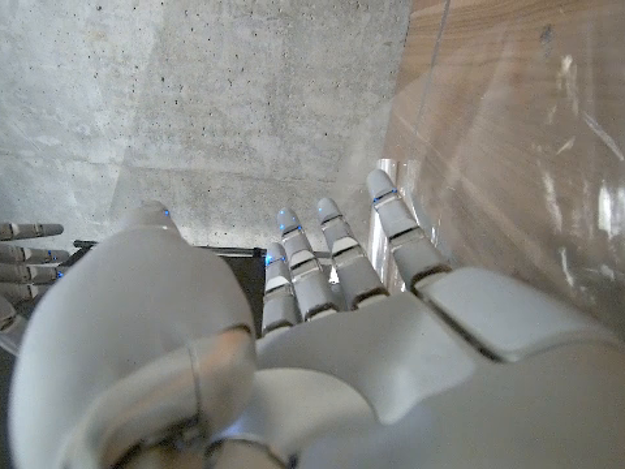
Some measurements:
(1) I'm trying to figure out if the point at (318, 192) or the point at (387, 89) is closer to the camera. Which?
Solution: Looks like the point at (387, 89).
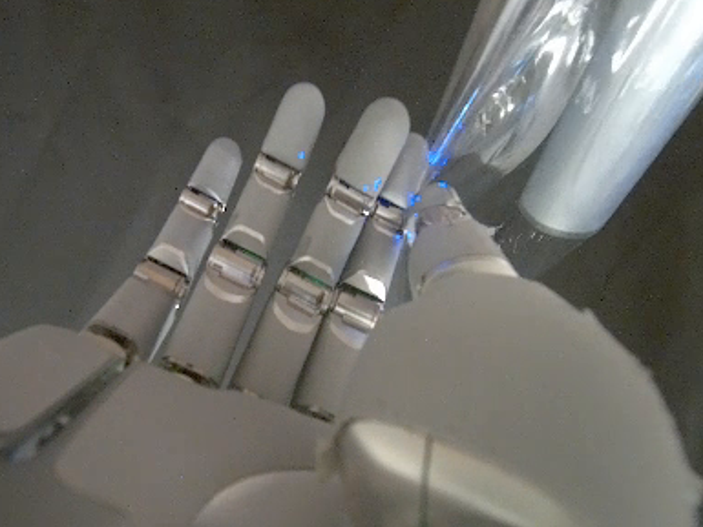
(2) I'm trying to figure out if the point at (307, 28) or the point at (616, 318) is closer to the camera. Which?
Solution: Looks like the point at (307, 28).
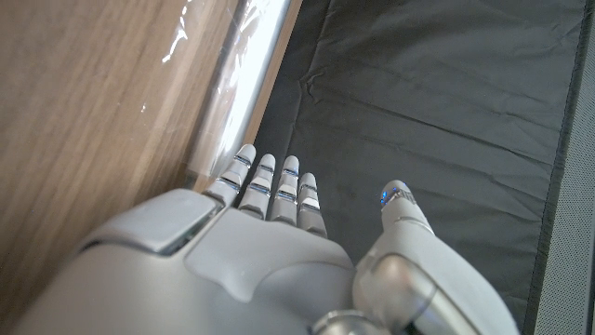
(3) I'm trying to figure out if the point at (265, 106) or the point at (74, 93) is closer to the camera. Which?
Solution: Looks like the point at (74, 93).
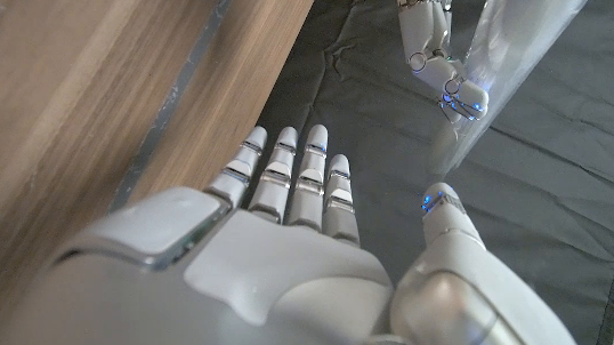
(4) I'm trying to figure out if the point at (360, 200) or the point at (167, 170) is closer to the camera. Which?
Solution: Looks like the point at (167, 170).
